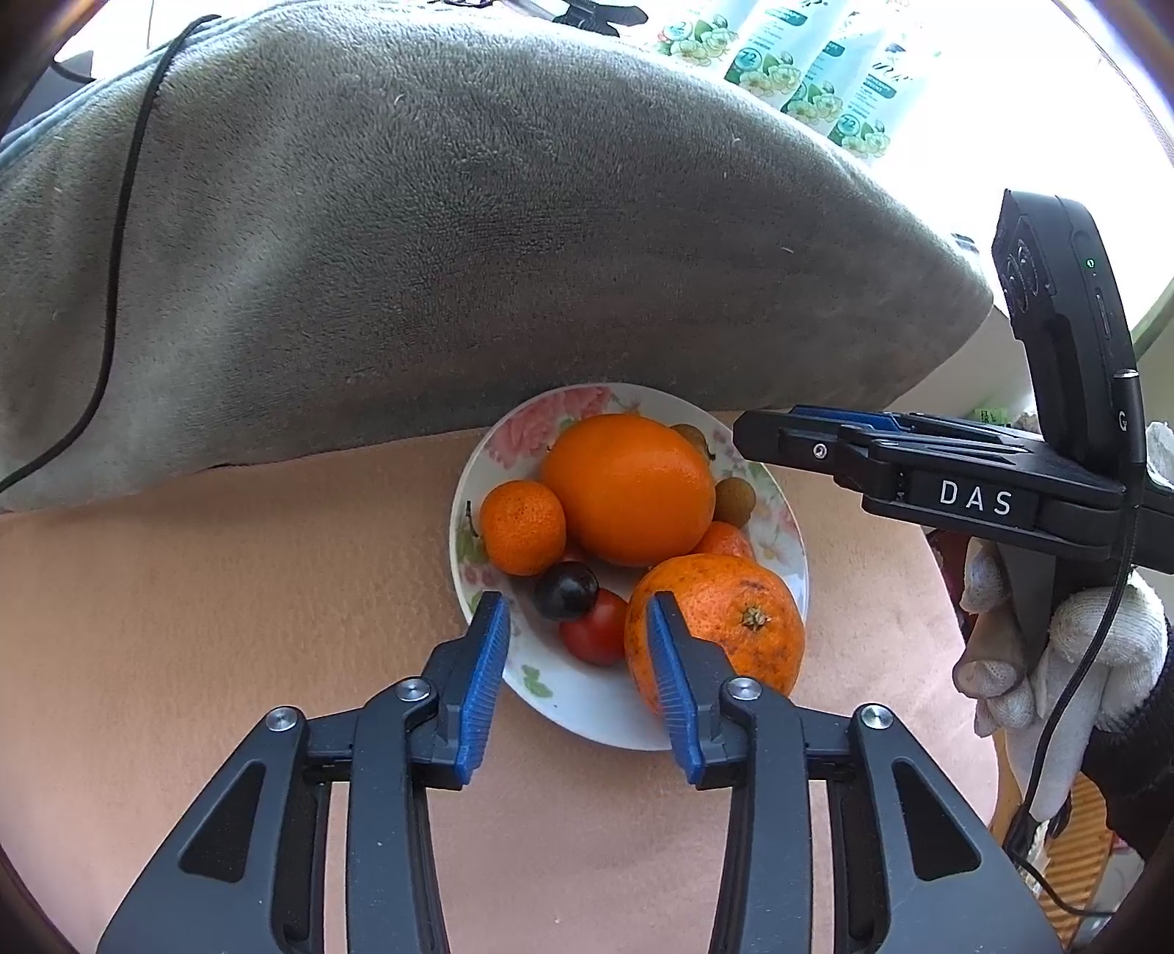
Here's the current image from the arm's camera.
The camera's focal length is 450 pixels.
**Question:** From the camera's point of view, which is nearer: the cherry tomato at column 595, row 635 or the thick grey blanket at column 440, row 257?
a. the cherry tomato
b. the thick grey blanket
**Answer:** b

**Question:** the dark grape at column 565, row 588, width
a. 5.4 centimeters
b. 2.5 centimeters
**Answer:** b

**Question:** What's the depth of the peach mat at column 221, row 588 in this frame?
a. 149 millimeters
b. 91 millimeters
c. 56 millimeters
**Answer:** a

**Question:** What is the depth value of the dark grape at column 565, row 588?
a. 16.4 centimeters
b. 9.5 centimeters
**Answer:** a

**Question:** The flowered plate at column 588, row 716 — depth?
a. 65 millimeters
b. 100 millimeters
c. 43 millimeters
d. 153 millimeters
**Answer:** d

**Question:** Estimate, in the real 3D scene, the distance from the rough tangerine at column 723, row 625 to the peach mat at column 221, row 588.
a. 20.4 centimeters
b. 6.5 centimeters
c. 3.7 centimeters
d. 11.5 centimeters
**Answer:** a

